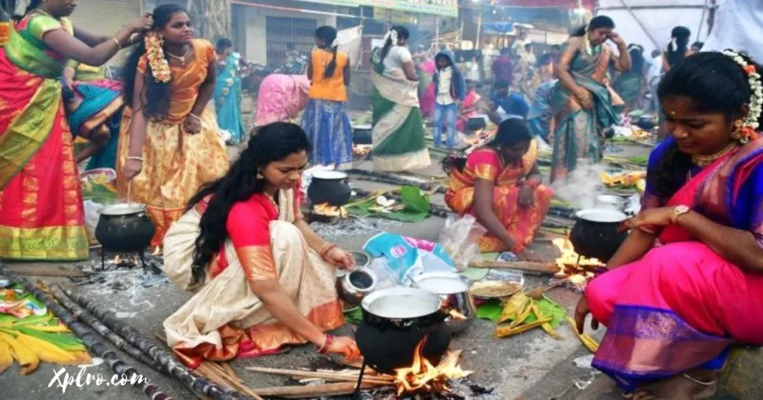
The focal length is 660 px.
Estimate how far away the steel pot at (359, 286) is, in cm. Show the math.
Edge pixels: (336, 284), (377, 284)
Actual size ~ 23.8 cm
Size in pixels = 377 - 336 = 41 px
Distance = focal length * actual size / size in pixels = 660 * 23.8 / 41 = 383.1 cm
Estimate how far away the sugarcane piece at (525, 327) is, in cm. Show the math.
Edge pixels: (495, 333), (549, 320)
Actual size ~ 32.2 cm
Size in pixels = sqrt((549 - 495)**2 + (333 - 320)**2) = 56 px
Distance = focal length * actual size / size in pixels = 660 * 32.2 / 56 = 379.5 cm
